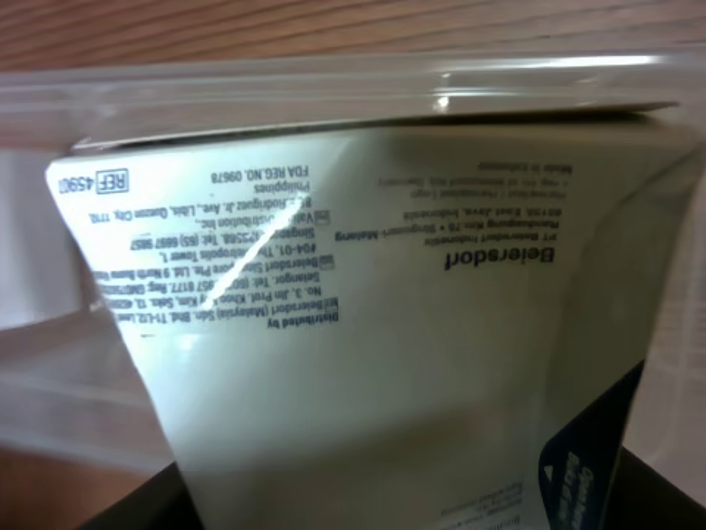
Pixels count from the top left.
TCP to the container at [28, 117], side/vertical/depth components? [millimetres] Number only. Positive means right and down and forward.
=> -217, -35, 208
